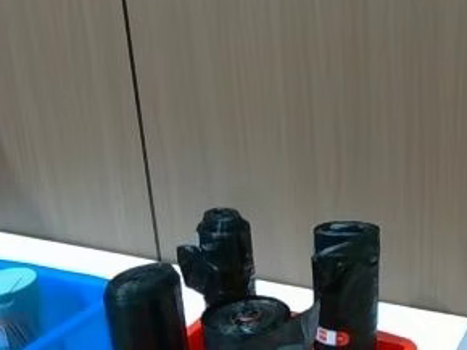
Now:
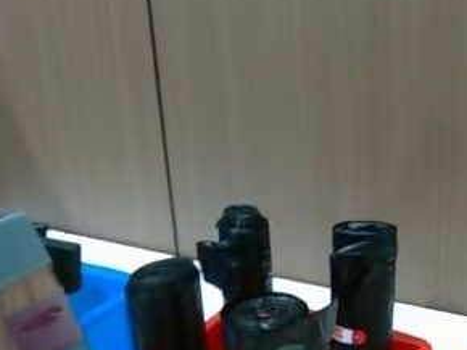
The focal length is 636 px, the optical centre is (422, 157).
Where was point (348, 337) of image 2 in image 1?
[332, 339]
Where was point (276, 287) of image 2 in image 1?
[258, 290]
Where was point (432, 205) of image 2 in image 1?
[415, 204]
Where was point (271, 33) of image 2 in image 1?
[249, 33]
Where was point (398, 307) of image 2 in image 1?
[382, 307]
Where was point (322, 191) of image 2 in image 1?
[304, 192]
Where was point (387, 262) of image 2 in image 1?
[370, 262]
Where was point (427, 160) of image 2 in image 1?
[409, 159]
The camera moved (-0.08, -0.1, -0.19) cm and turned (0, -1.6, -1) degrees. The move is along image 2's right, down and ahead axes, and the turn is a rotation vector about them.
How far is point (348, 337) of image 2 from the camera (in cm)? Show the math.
Same point in image 1: (332, 339)
Lens distortion: small
Corrected for the turn = (332, 339) rotated by (0, 1.6, 1) degrees = (347, 337)
Shift in x = 347 - 348 = -1 px, too small to triangulate
Depth by eye: about 44.3 cm
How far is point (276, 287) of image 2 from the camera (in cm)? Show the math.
Same point in image 1: (258, 290)
Lens distortion: small
Corrected for the turn = (258, 290) rotated by (0, 1.6, 1) degrees = (275, 286)
Shift in x = 275 - 276 = -1 px, too small to triangulate
Depth by eye: about 69.6 cm
